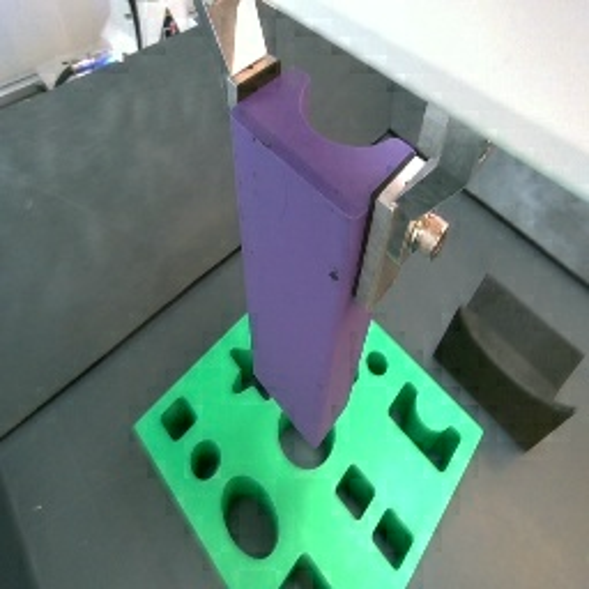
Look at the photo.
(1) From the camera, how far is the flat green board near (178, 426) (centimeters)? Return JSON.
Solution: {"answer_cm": 36.4}
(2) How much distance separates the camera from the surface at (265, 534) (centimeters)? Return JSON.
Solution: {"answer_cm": 33.6}
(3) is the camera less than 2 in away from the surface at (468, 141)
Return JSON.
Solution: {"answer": false}
